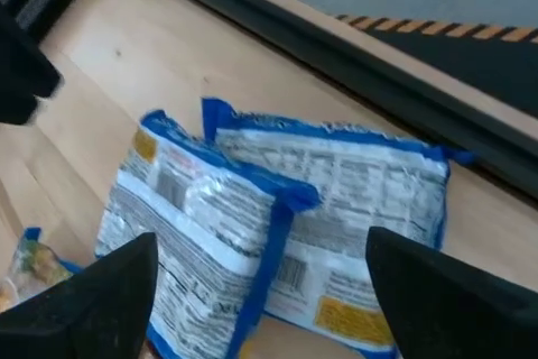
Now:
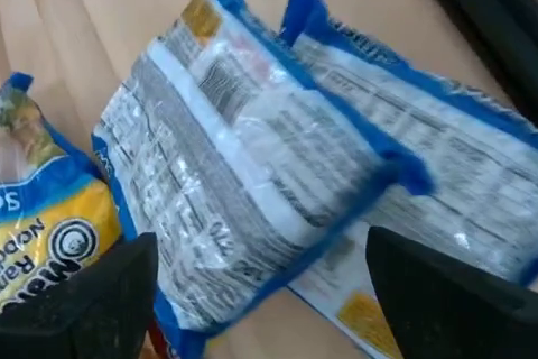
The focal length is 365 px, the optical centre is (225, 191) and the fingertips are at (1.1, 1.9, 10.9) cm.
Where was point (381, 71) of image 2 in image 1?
[280, 134]
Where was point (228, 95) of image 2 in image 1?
[174, 190]
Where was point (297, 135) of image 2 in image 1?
[221, 200]
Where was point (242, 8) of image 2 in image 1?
[169, 128]
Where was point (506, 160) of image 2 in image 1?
[382, 163]
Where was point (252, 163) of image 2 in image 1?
[202, 230]
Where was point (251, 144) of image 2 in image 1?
[197, 217]
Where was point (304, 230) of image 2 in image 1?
[246, 263]
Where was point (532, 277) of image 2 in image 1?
[440, 239]
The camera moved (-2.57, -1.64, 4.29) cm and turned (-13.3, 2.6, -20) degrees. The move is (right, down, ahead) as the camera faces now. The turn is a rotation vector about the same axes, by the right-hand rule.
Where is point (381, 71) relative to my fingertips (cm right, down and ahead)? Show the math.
Match in image 1: (280, 134)
Lens distortion: small
With the camera's turn undone = (280, 134) rotated by (13.3, -2.6, 20) degrees = (298, 66)
Shift in x = 298 - 381 = -83 px
Pixels from centre = 298 - 225 = 73 px
Depth = (focal length * move right - pixels from centre * move ahead) / shift = (365 * (-2.57) - 73 * 4.29) / (-83) = (-938.05 - 313.17) / (-83) = -1251.22 / (-83) = 15.1 cm
Right of the camera = (x - centre x) * depth / focal length = (381 - 225) * 15.1 / 365 = 6.5 cm
Down from the camera = (y - centre y) * depth / focal length = (71 - 191) * 15.1 / 365 = -5.0 cm
From the fingertips = (right, down, depth) - fingertips = (6.5, -5.0, 15.1) - (1.1, 1.9, 10.9) = (5.4, -6.9, 4.2) cm
Is that point where the fingertips would close? no
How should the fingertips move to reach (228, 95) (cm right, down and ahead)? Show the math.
Match in image 1: (174, 190)
Lens distortion: small
With the camera's turn undone = (174, 190) rotated by (13.3, -2.6, 20) degrees = (174, 84)
Shift in x = 174 - 228 = -54 px
Pixels from centre = 174 - 225 = -51 px
Depth = (focal length * move right - pixels from centre * move ahead) / shift = (365 * (-2.57) - (-51) * 4.29) / (-54) = (-938.05 - (-218.79)) / (-54) = -719.26 / (-54) = 13.3 cm
Right of the camera = (x - centre x) * depth / focal length = (228 - 225) * 13.3 / 365 = 0.1 cm
Down from the camera = (y - centre y) * depth / focal length = (95 - 191) * 13.3 / 365 = -3.5 cm
From the fingertips = (right, down, depth) - fingertips = (0.1, -3.5, 13.3) - (1.1, 1.9, 10.9) = (-1.0, -5.4, 2.4) cm
Is that point where the fingertips would close? no
